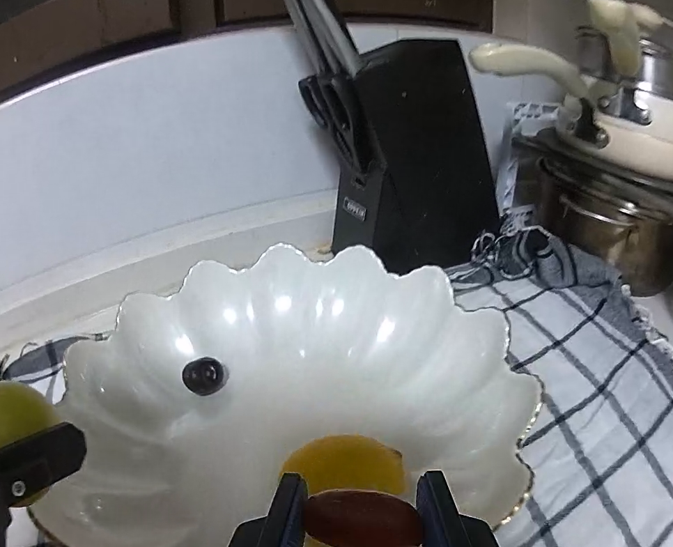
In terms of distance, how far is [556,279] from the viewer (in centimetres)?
39.3

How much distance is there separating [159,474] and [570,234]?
0.431 metres

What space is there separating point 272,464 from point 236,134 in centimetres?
31.8

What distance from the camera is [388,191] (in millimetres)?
368

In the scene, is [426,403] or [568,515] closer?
[568,515]

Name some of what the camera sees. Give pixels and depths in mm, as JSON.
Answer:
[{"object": "checked cloth", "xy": [669, 450], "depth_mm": 214}, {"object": "reddish date", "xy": [366, 525], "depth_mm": 95}]

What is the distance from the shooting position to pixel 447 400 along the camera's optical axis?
255mm

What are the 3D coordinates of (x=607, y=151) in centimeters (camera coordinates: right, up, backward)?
(26.1, 13.7, -35.7)

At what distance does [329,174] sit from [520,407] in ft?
1.137

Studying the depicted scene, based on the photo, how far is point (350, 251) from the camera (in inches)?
12.99

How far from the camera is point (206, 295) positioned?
1.062 feet

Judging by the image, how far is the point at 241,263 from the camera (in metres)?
0.464

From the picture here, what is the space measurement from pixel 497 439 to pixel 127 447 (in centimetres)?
22.6

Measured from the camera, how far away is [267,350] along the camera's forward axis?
318 mm

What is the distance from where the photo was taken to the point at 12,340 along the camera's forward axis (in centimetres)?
38.1

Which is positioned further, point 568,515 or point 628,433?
point 628,433

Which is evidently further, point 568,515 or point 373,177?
point 373,177

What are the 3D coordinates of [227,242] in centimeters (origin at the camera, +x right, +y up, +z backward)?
(-11.5, 3.6, -44.8)
